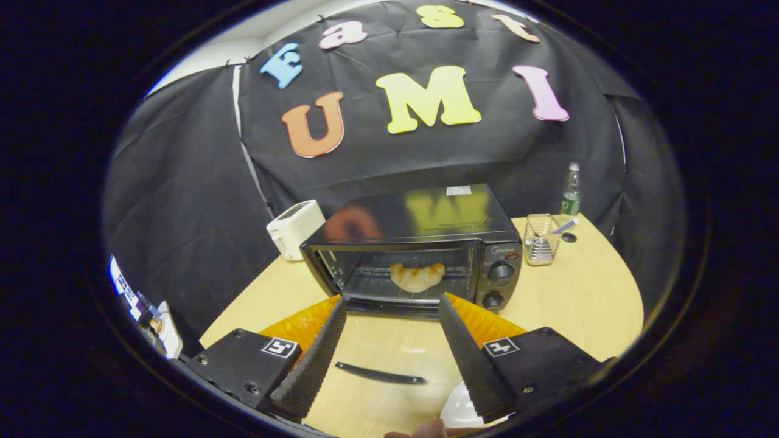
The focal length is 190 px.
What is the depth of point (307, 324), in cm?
9.4
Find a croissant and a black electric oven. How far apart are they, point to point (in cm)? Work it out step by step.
Croissant: pixel (417, 275), depth ≈ 33.4 cm
Black electric oven: pixel (425, 226), depth ≈ 26.1 cm
Gap across the image ≈ 10.0 cm
Depth gap = 33.4 - 26.1 = 7.3 cm
Total distance = sqrt(gap across the image^2 + depth gap^2) = sqrt(10.0^2 + 7.3^2) = 12.4 cm
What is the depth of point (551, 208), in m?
0.623
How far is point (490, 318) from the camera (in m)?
0.095
